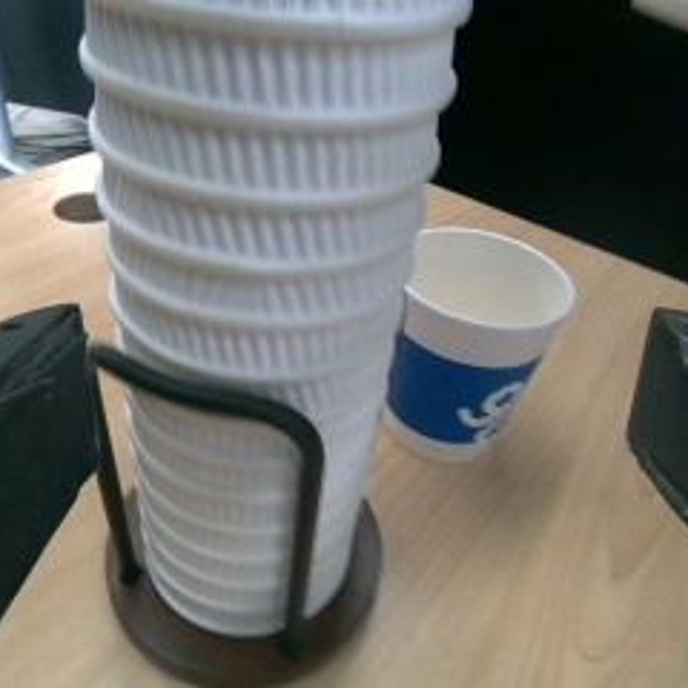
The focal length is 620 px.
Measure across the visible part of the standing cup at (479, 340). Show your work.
Actual size ~ 10.8 cm
Edges: (450, 458), (505, 236)
Size in pixels = sqrt((505 - 450)**2 + (458 - 236)**2) = 229 px
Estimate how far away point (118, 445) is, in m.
0.290
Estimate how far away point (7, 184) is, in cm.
47.7
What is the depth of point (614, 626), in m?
0.245
